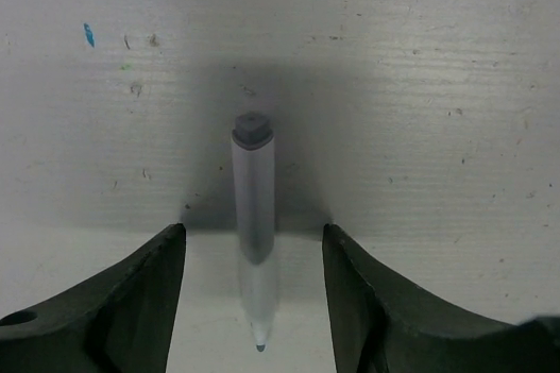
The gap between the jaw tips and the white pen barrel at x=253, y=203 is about 1.3 centimetres.
